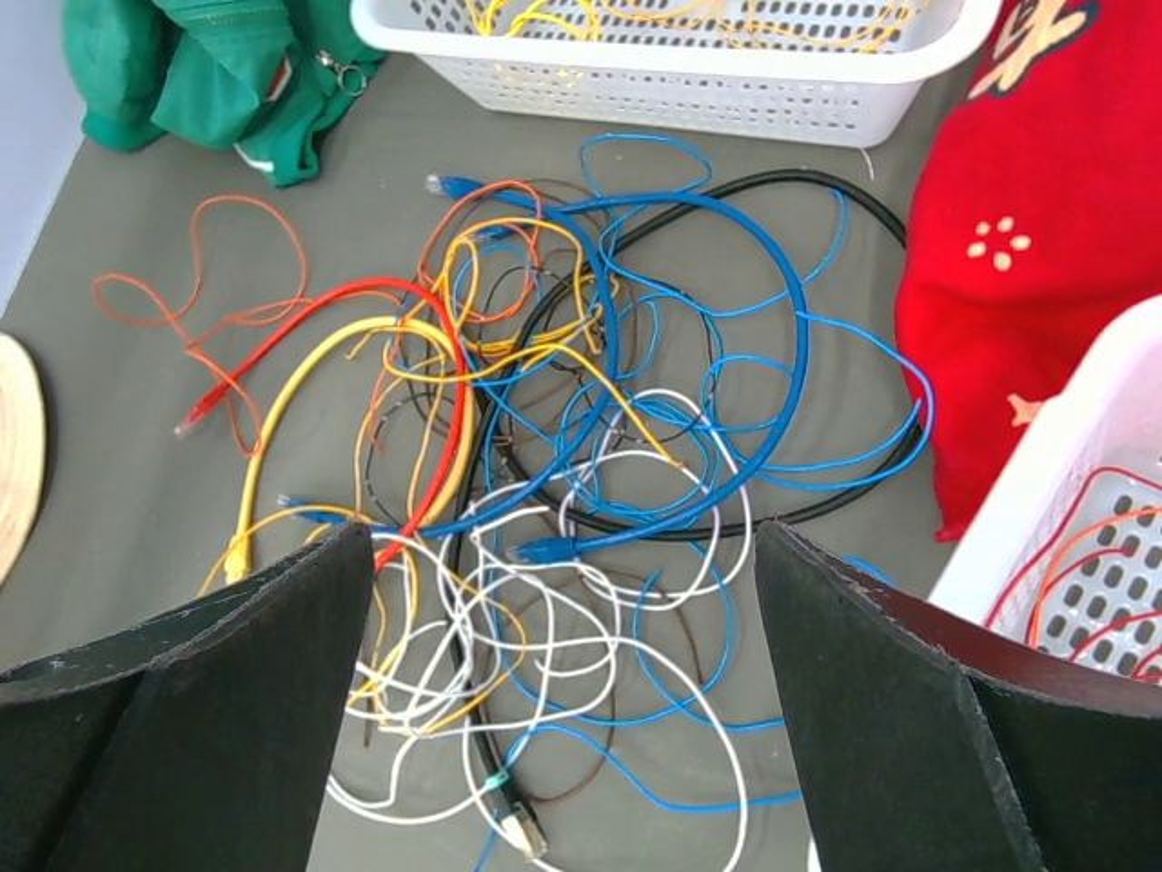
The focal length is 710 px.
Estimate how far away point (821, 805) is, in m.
0.111
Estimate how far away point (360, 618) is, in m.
0.139
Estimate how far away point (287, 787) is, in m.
0.103
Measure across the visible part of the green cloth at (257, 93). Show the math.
Actual size ≈ 22.2 cm
Edges: (82, 93), (356, 93)
Size in pixels = 356 - 82 = 274 px
